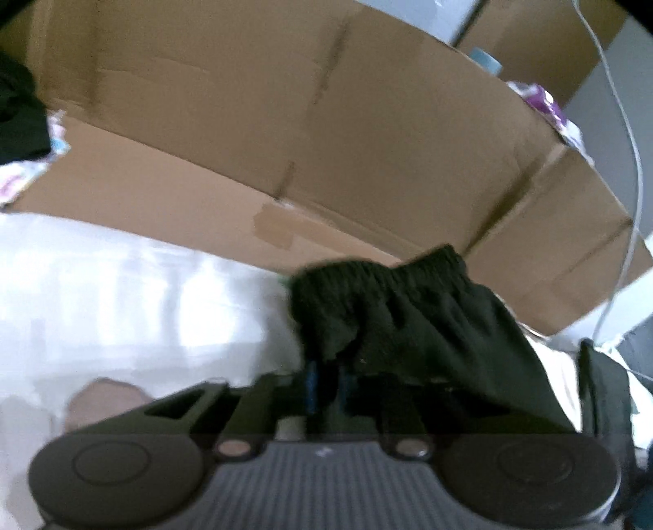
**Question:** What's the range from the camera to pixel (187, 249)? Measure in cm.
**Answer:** 24.5cm

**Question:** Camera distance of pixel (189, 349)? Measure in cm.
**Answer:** 19.3cm

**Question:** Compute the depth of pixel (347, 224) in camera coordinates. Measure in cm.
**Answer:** 35.7cm

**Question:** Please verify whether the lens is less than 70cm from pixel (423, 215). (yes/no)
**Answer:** yes

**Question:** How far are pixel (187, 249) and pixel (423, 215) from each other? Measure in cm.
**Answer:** 25.2cm

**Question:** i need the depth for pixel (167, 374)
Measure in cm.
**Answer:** 17.8cm

